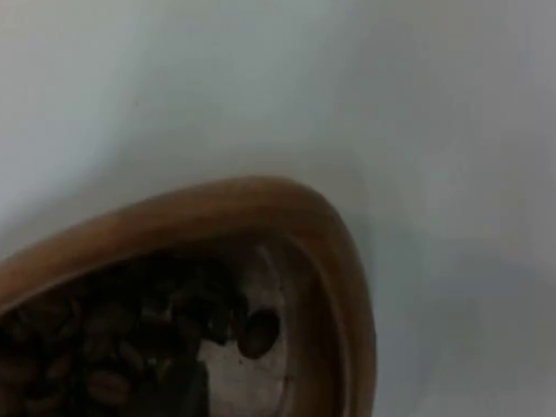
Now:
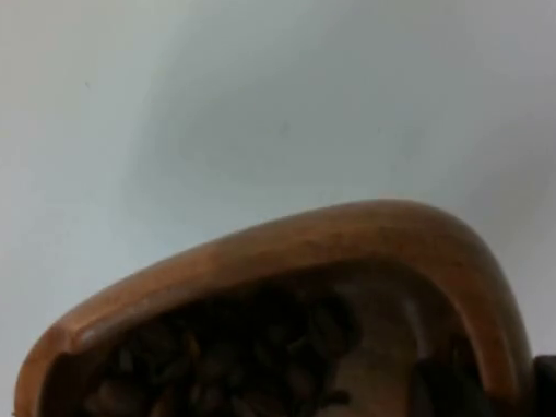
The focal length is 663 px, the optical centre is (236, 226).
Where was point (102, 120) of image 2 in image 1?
out of view
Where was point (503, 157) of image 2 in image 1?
out of view
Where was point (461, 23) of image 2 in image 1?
out of view
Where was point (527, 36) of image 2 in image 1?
out of view
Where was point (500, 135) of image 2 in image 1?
out of view
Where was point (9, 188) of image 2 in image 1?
out of view
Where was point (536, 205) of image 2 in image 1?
out of view
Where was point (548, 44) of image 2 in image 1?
out of view
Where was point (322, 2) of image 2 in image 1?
out of view
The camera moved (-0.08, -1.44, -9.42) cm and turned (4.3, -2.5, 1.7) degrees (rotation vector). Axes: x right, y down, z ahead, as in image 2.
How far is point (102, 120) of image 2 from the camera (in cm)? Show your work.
In image 1: out of view, so can't triangulate
Estimated depth ≈ 24.7 cm
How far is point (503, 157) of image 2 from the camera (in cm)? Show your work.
In image 1: out of view, so can't triangulate
Estimated depth ≈ 24.1 cm
